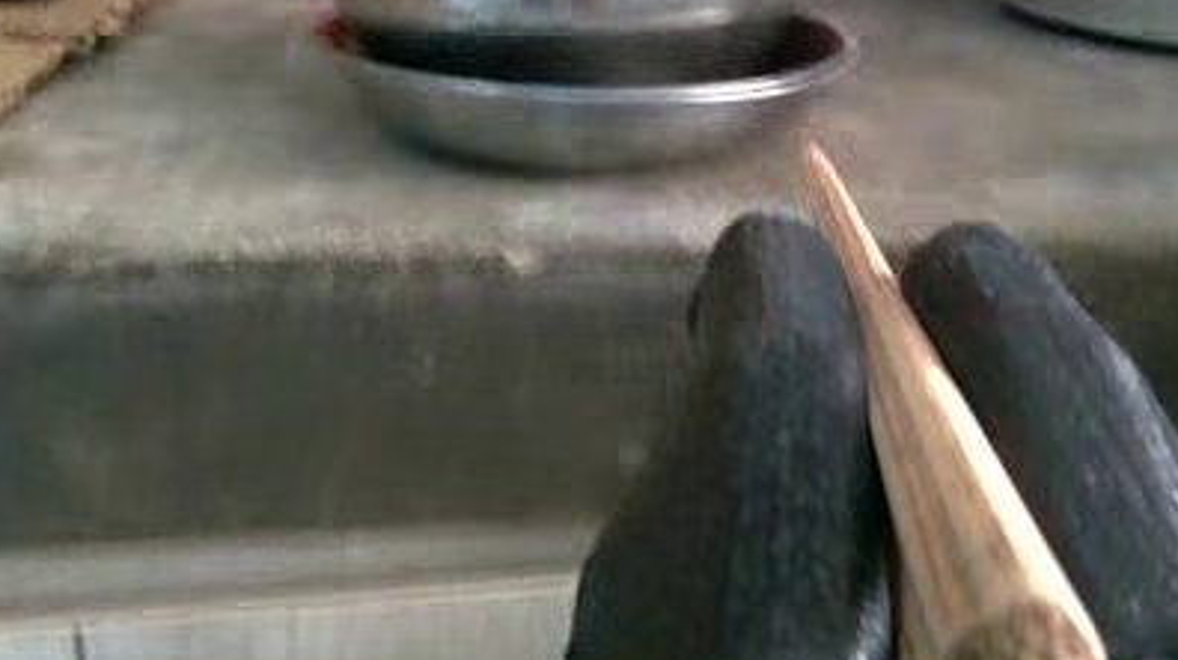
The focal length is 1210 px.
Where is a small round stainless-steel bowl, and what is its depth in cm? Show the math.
Position in the image: (495, 120)
Edges: (362, 97), (820, 92)
Apparent size = √((820 - 362)² + (97 - 92)²) = 458 px
True size ≈ 12.3 cm
Distance = focal length × true size / apparent size = 1210 × 12.3 / 458 = 32.5 cm
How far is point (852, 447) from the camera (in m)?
0.066
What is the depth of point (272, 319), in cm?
27.0
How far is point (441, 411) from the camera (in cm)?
28.6
